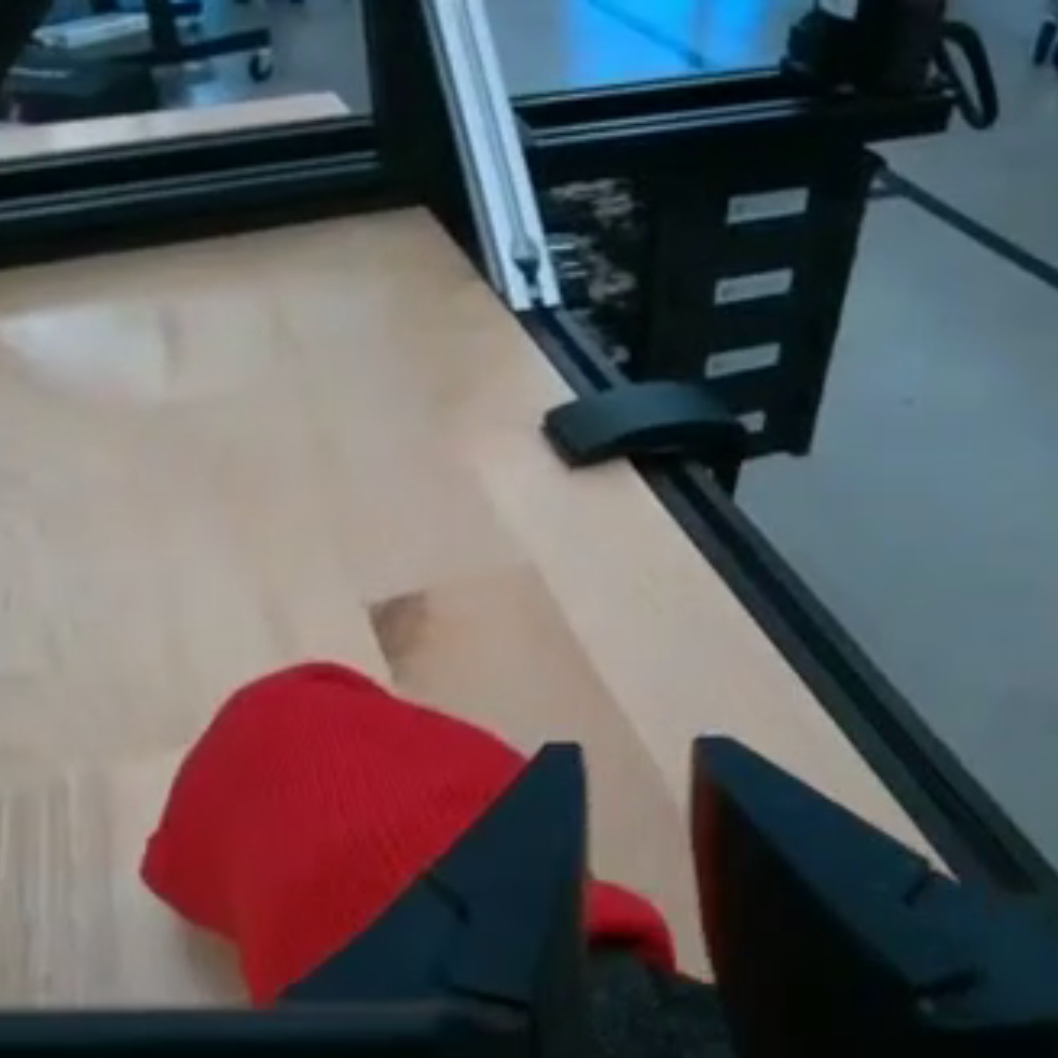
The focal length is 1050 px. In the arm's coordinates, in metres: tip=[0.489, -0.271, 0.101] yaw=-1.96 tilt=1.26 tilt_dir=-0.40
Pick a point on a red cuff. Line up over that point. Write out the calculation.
Red cuff: at (334, 849)
Where the gripper would land: (602, 1007)
Offset right in the image ≈ -0.037 m
Offset up in the image ≈ 0.023 m
Image right, in the arm's axes = (cos(yaw), sin(yaw)) = (cos(-1.96), sin(-1.96)) = (-0.379, -0.925)
Image up, in the arm's axes = (-sin(yaw), cos(yaw)) = (0.925, -0.379)
Move = offset right · image right + offset up · image up = -0.037 · (-0.379, -0.925) + 0.023 · (0.925, -0.379) = (0.035, 0.026) m
New position = tip + move = (0.489, -0.271) + (0.035, 0.026) = (0.524, -0.245) m
Length of the move = √(0.035² + 0.026²) = 0.044 m
Lined up to begin with (within 0.02 m)? 0.044 ≥ 0.02, so no
